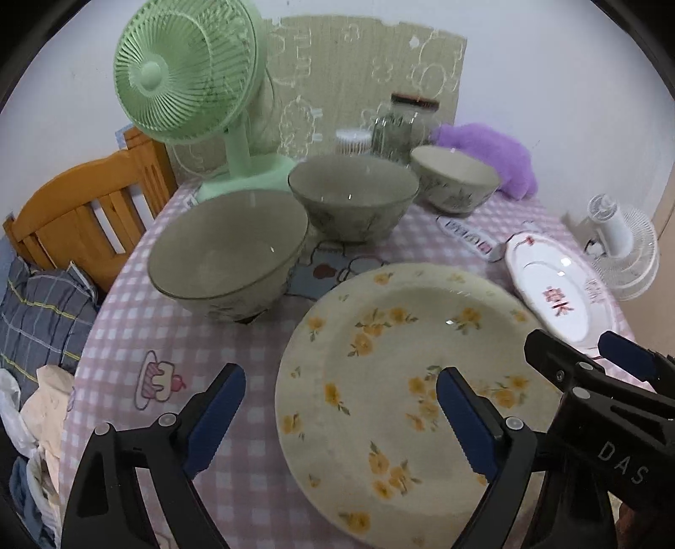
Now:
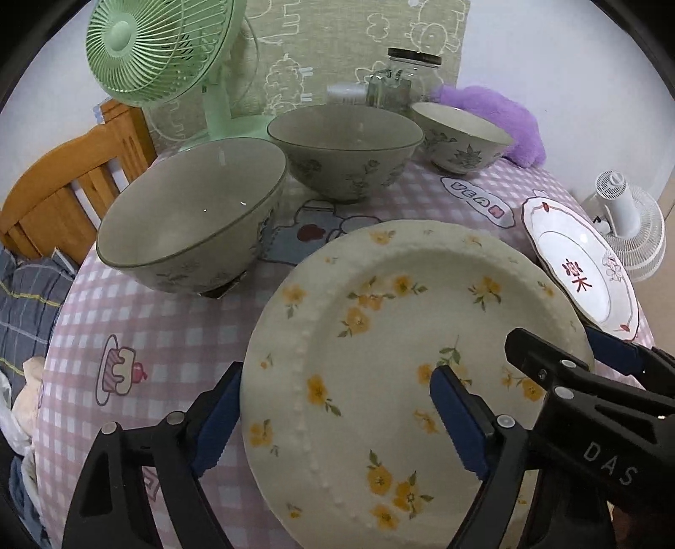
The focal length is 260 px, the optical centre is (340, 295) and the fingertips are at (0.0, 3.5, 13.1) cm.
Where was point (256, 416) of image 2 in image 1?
[288, 411]
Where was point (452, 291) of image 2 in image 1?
[438, 320]
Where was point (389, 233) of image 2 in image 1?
[388, 275]
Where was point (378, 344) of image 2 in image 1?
[379, 361]
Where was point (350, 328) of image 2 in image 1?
[357, 349]
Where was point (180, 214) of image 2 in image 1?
[215, 254]
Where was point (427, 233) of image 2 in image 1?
[419, 274]
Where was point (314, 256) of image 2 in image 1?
[330, 294]
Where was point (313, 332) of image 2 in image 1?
[329, 352]
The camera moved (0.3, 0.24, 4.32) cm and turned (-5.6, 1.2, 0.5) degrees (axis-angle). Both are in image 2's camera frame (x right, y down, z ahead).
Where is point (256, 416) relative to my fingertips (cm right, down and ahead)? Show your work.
Match in image 1: (288, 411)
Lens distortion: large, but it mostly cancels out here
Corrected for the turn = (288, 411) rotated by (5.6, -1.2, -0.5) degrees = (285, 383)
Disparity in y = 383 - 416 = -33 px
Pixels from centre = 383 - 295 = 88 px
Depth = (focal length * move down - pixels from centre * move ahead) / disparity = (260 * 0.24 - 88 * 4.32) / (-33) = (62.4 - 380.16) / (-33) = -317.76 / (-33) = 9.6 cm
Right of the camera: about -3.5 cm
Down from the camera: about 5.1 cm
Offset = (right, down, depth) - fingertips = (-3.5, 5.1, 9.6) - (0.0, 3.5, 13.1) = (-3.5, 1.6, -3.5) cm
Between the fingers? maybe
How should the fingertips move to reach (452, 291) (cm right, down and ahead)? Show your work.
Match in image 1: (438, 320)
Lens distortion: small
Corrected for the turn = (438, 320) rotated by (5.6, -1.2, -0.5) degrees = (432, 294)
Disparity in x = 432 - 452 = -20 px
Pixels from centre = 432 - 340 = 92 px
Depth = (focal length * move right - pixels from centre * move ahead) / disparity = (260 * 0.3 - 92 * 4.32) / (-20) = (78 - 397.44) / (-20) = -319.44 / (-20) = 16.0 cm
Right of the camera: about 7.4 cm
Down from the camera: about -0.3 cm
Offset = (right, down, depth) - fingertips = (7.4, -0.3, 16.0) - (0.0, 3.5, 13.1) = (7.4, -3.8, 2.9) cm
Between the fingers? no
